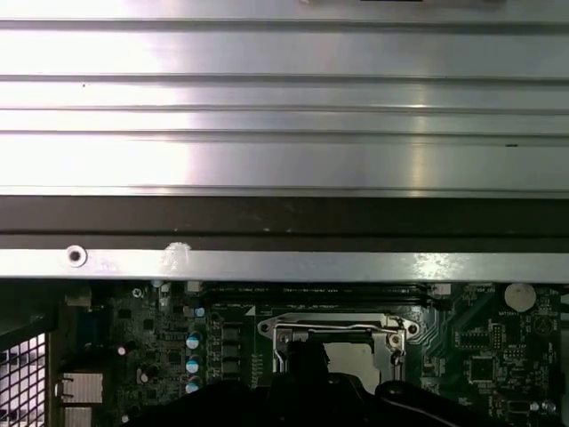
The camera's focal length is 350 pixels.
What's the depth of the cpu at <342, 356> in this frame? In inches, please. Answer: 8.5 inches
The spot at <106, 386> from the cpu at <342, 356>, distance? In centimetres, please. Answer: 14.0 centimetres
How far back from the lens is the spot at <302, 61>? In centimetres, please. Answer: 24.7 centimetres
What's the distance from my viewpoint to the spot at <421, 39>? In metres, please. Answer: 0.246 metres
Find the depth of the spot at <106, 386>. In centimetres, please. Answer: 20.2 centimetres
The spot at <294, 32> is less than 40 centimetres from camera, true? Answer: yes
